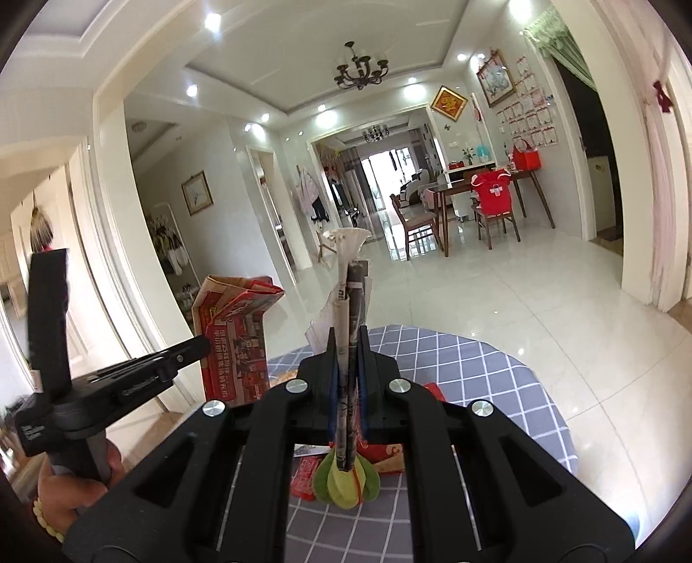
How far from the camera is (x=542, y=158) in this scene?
7.222 ft

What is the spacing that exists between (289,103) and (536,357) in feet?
13.924

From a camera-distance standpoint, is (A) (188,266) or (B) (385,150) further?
(B) (385,150)

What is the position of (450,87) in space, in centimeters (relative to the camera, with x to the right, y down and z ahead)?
(170.4, -301.1, 349.0)

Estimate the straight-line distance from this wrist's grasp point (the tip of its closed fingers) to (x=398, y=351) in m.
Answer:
0.303

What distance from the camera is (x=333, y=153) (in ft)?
16.351

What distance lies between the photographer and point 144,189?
3035mm

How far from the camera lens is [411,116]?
14.204 ft

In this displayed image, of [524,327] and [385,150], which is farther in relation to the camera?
[385,150]

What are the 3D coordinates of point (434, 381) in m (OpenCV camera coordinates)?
(0.112, 0.148, 0.314)

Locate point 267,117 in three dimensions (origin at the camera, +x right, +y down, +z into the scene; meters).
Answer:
(-1.233, -2.305, 3.496)

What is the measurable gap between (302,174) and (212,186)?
1655 mm

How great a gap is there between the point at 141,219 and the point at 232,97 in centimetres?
191.8

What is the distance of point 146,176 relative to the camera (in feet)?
9.776

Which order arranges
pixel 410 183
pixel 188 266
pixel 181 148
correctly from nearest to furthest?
pixel 181 148 < pixel 188 266 < pixel 410 183

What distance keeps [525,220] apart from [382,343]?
11.611 feet

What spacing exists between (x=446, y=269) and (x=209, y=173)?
3023mm

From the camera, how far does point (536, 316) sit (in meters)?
1.292

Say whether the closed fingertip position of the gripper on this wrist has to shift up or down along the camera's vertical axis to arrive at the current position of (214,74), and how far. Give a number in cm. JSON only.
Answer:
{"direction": "up", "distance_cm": 198.6}

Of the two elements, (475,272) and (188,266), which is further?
(188,266)

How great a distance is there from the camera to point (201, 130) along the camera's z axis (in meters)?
2.771

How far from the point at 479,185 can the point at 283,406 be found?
275.4cm

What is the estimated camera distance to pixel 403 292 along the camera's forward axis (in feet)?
7.591

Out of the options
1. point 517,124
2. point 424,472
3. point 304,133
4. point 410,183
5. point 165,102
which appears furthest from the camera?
point 410,183

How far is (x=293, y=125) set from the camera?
4.105m

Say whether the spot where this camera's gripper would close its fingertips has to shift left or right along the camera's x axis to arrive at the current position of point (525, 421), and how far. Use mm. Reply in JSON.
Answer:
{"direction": "right", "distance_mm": 180}

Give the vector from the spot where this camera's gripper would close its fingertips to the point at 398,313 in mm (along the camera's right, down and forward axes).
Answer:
(374, 307, 1836)
